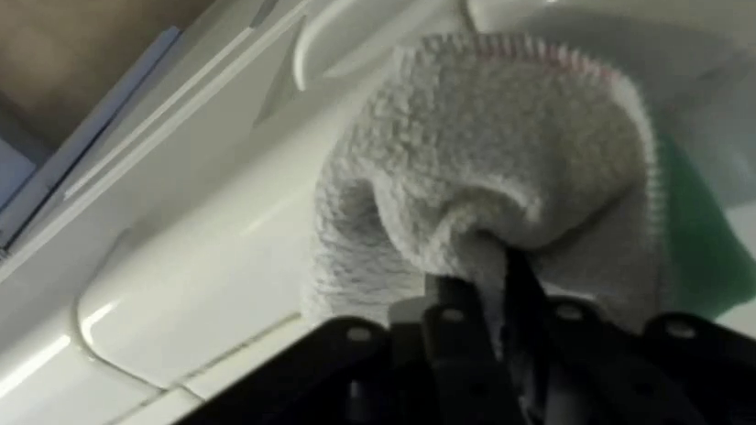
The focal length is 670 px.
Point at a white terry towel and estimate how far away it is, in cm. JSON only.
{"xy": [492, 157], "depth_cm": 13.9}
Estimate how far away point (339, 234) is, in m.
0.159
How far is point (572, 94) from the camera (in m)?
0.136
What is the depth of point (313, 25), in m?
0.235
